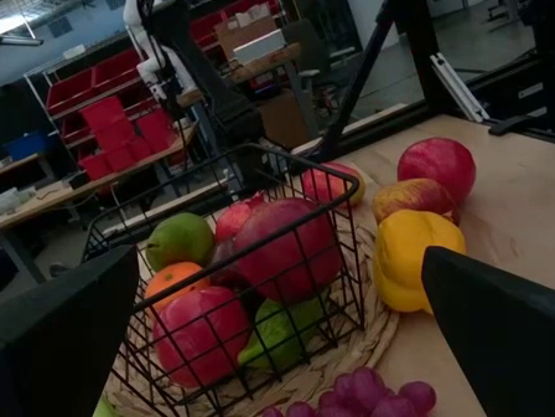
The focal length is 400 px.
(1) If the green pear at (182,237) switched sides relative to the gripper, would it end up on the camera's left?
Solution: no
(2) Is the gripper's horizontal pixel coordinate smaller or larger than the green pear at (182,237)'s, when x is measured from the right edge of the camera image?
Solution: smaller
